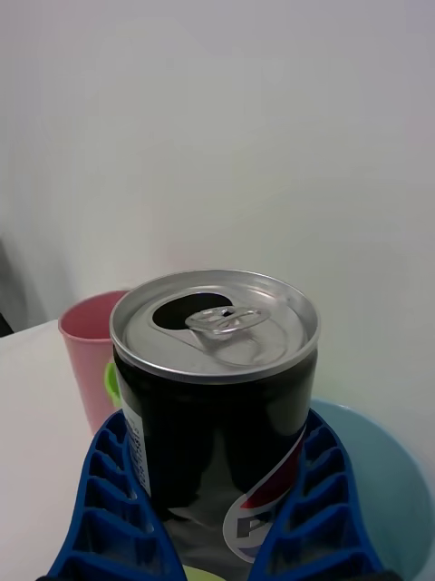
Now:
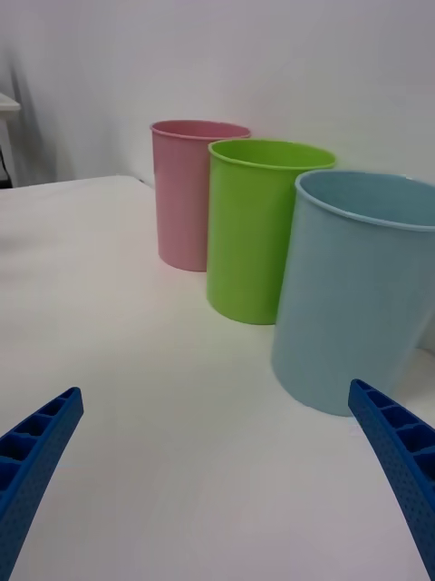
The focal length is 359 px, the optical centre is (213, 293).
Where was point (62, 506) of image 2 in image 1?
out of view
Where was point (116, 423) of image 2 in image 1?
out of view
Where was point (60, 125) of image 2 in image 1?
[21, 257]
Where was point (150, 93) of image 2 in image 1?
[88, 242]
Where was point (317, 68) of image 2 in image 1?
[230, 244]
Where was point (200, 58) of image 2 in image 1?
[124, 218]
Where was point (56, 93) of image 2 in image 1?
[15, 229]
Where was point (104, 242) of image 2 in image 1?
[36, 431]
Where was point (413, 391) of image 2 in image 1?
out of view
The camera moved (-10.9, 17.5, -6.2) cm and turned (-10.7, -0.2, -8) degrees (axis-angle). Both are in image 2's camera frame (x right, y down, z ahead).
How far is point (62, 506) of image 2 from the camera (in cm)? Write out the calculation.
In image 1: out of view, so can't triangulate
Estimated depth ≈ 29.0 cm
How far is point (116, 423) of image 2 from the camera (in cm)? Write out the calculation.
In image 1: out of view, so can't triangulate
Estimated depth ≈ 35.9 cm
